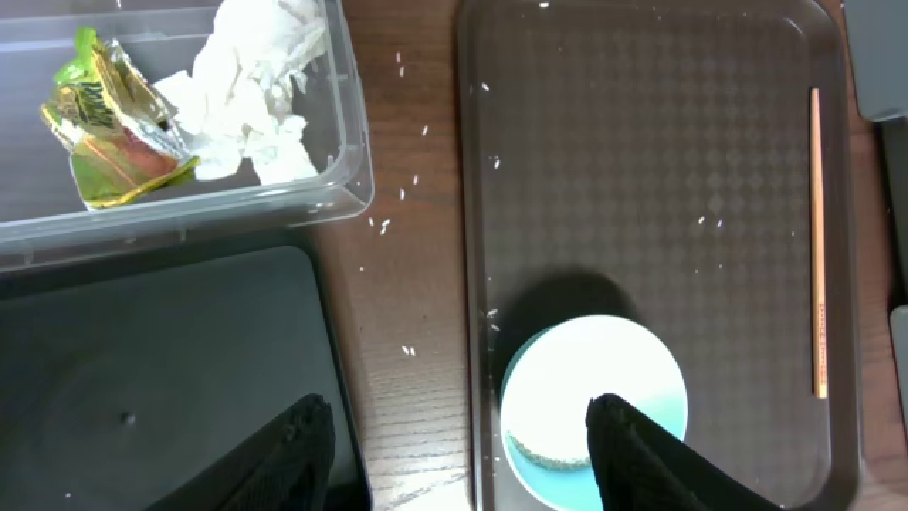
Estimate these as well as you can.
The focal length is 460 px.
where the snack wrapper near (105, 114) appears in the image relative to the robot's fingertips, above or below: above
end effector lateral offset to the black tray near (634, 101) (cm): right: 12.8
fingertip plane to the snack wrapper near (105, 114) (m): 0.182
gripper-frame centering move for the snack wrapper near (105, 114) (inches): left: 7.4, up: 1.3
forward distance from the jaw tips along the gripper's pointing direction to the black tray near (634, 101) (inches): 11.0
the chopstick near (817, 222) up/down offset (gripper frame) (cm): down: 6.1
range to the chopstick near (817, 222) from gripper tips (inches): 15.3
